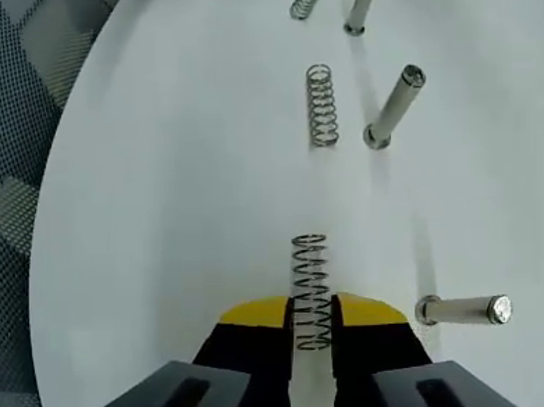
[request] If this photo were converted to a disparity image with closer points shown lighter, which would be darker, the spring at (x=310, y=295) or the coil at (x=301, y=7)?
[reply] the coil
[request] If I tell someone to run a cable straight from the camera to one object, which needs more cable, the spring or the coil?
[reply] the coil
